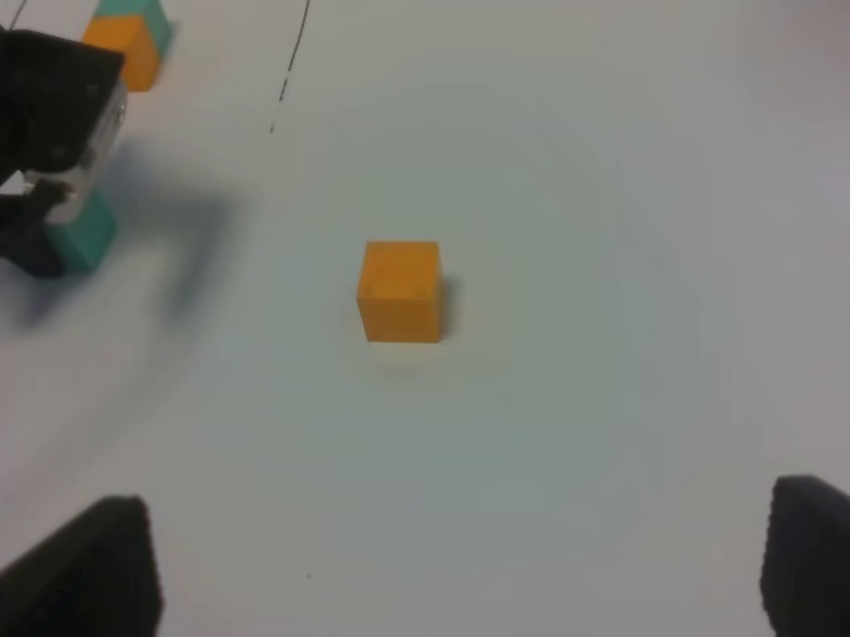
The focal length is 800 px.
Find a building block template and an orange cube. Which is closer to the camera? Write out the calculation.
Building block template: pixel (130, 32), depth ≈ 58.3 cm
Orange cube: pixel (400, 291), depth ≈ 41.0 cm
Comparison: 41.0 < 58.3
Answer: orange cube
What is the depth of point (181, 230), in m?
0.512
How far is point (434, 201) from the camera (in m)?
0.509
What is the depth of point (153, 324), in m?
0.464
